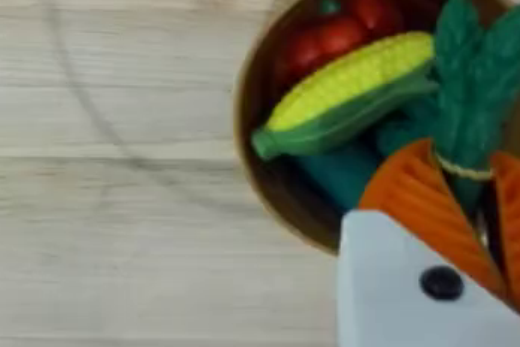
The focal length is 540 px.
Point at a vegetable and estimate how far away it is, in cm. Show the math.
Position in the image: (369, 81)
Edge pixels: (327, 66), (364, 130)
Apparent span = √((364 - 327)² + (130 - 66)²) = 74 px
True span ≈ 3.2 cm
Distance = focal length · true span / apparent span = 540 · 3.2 / 74 = 23.4 cm
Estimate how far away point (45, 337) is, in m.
0.391
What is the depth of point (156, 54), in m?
0.324
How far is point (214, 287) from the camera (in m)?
0.376
